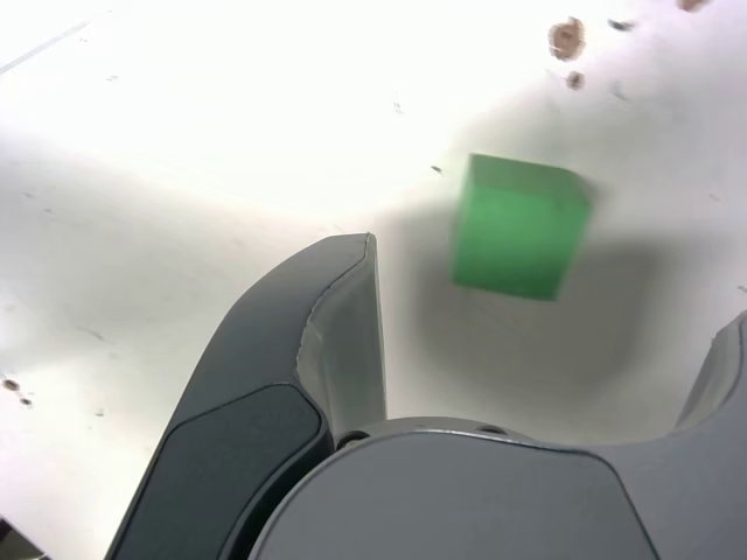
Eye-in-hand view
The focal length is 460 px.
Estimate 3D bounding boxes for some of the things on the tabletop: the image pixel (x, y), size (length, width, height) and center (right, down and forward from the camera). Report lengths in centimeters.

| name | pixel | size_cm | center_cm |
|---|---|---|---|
| green cube | [521, 225] | [4.2, 4.1, 3.8] | [5.3, -2.3, 17.7] |

